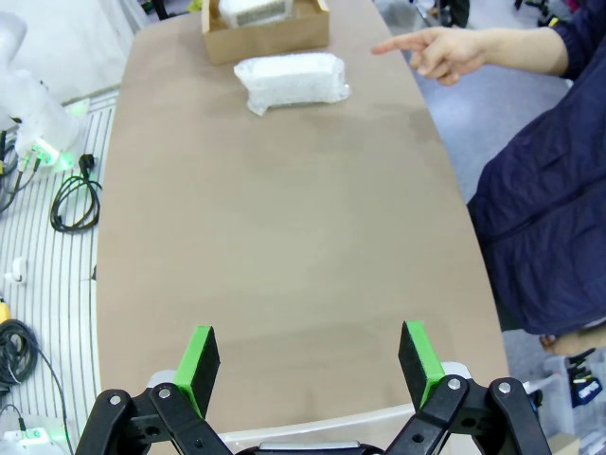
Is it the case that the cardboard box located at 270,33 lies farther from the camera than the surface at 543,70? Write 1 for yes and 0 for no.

1

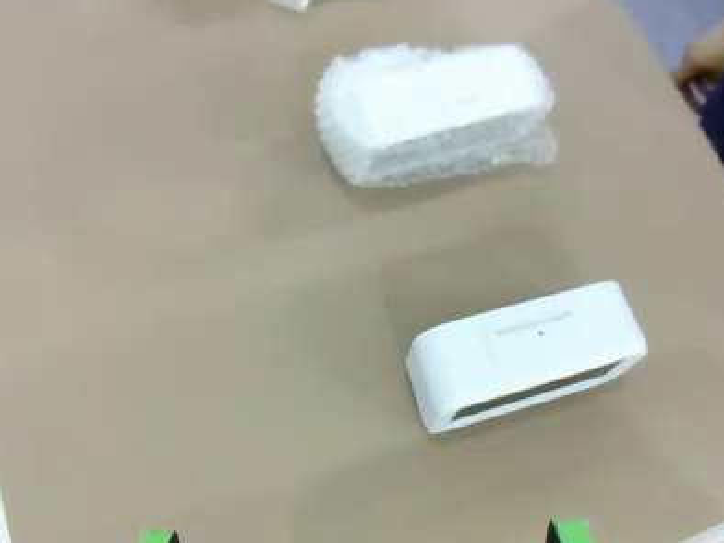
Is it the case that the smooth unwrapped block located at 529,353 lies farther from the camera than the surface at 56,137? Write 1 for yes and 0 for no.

0

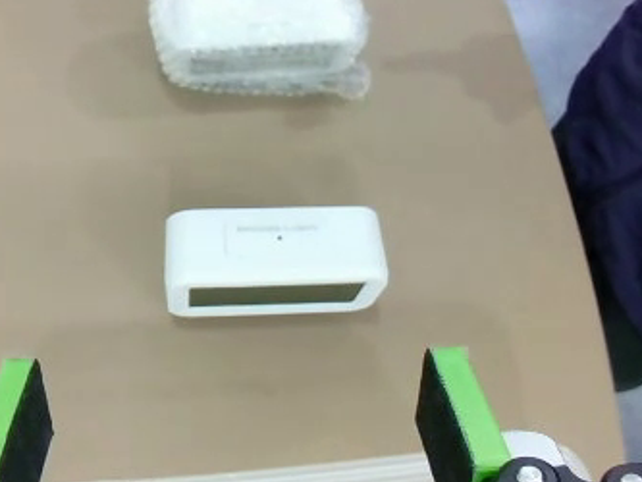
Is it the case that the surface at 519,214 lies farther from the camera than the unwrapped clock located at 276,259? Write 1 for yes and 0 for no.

1

